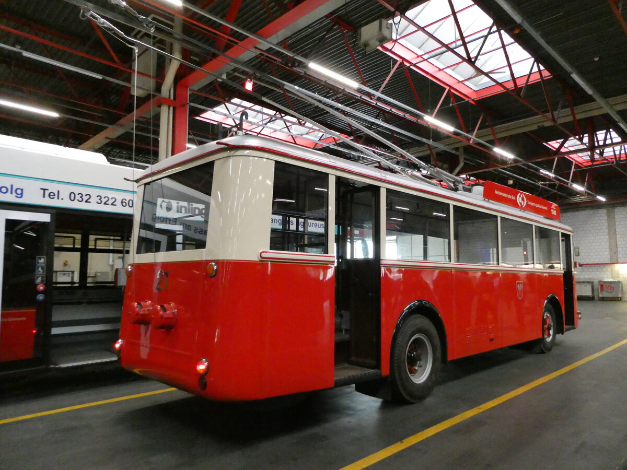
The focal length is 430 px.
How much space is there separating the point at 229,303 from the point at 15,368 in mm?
3701

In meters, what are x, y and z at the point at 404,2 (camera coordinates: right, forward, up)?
(1.82, 8.66, 4.66)

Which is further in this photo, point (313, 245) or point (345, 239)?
point (345, 239)

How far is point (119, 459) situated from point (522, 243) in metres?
7.25

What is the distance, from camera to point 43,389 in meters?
6.09

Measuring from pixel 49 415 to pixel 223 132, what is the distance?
12.3ft

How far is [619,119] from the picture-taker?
1280 cm

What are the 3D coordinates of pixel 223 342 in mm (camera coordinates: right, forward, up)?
(-748, 3578, -891)

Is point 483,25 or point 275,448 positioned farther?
point 483,25

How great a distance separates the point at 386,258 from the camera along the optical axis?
5.07 m

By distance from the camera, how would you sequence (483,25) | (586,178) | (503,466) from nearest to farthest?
(503,466)
(483,25)
(586,178)

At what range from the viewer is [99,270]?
26.4 feet

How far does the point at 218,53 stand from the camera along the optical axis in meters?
7.44

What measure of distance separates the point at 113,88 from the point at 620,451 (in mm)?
13718

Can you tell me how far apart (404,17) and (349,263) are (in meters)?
5.05

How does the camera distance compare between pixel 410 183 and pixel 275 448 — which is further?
pixel 410 183

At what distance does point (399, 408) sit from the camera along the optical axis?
16.9 feet

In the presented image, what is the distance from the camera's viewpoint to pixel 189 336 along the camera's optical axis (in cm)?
382

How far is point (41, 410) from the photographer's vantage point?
510 cm

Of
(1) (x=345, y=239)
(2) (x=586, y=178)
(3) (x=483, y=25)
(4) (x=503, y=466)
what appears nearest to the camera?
(4) (x=503, y=466)

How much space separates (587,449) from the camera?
158 inches

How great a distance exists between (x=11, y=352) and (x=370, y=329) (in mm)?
4509

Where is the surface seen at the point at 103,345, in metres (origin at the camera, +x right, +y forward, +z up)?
(-3.44, 7.08, -1.82)
